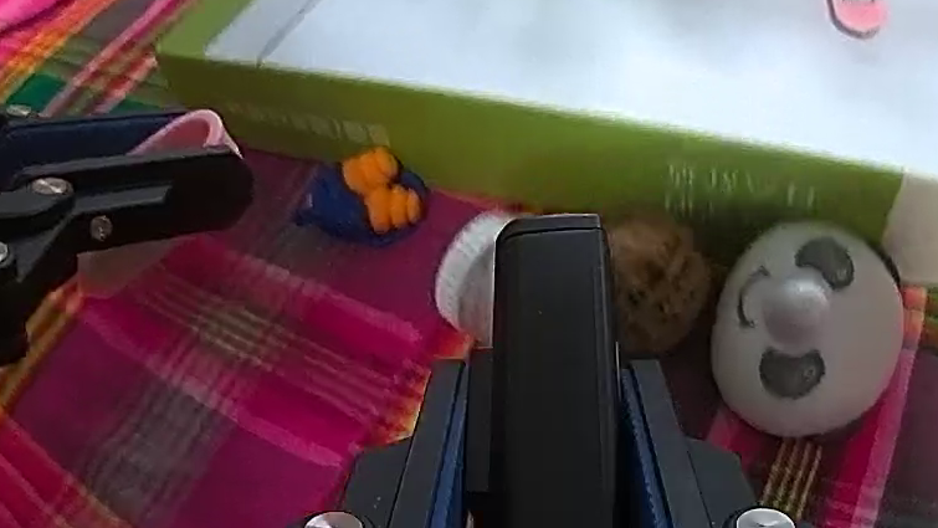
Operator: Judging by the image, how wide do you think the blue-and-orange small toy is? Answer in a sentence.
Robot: The breadth of the blue-and-orange small toy is about 3.0 cm.
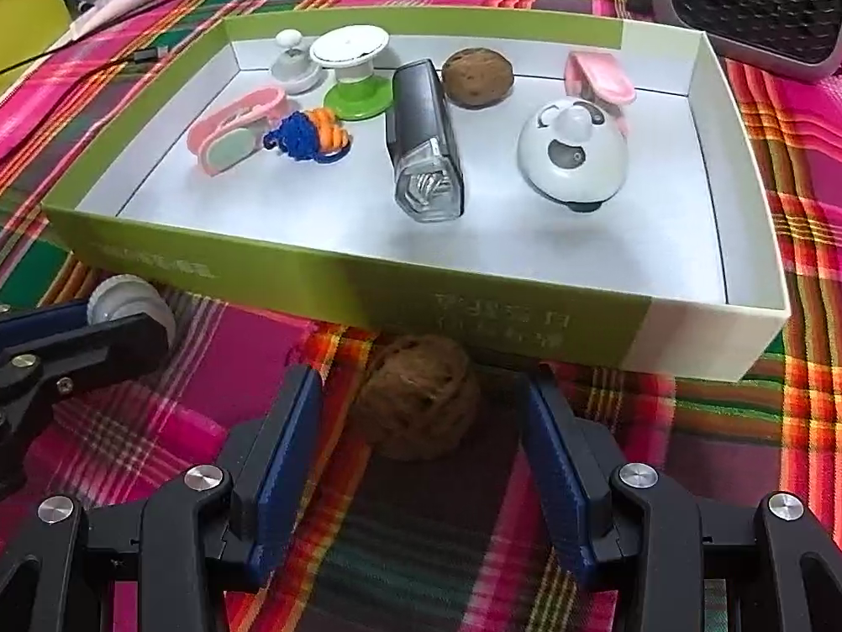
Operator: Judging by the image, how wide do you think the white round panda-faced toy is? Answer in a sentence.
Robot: The breadth of the white round panda-faced toy is about 4.0 cm.
